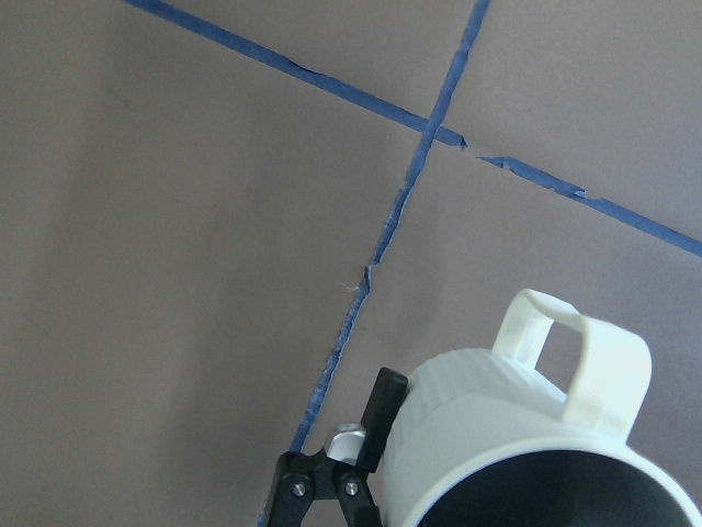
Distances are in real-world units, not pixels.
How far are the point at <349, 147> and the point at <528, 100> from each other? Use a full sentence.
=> A straight line from the point at <349, 147> to the point at <528, 100> would be 0.133 m long.
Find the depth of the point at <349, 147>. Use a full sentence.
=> The camera depth at the point at <349, 147> is 0.359 m.
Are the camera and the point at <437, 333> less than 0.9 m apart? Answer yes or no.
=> yes
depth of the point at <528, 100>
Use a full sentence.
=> From the lens, the point at <528, 100> is about 0.366 m away.
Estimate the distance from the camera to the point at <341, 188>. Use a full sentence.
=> The camera is separated from the point at <341, 188> by 0.361 m.
